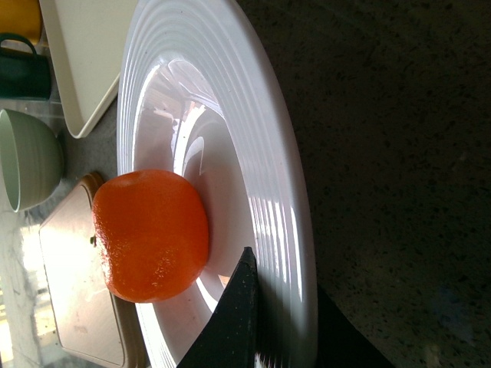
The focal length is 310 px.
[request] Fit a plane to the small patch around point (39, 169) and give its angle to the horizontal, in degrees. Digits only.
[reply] 76
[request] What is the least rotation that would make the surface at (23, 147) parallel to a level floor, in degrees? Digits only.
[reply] 80
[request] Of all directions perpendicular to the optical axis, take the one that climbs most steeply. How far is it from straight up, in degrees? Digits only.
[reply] 44
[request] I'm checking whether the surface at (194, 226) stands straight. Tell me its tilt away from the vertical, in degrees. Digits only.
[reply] 1
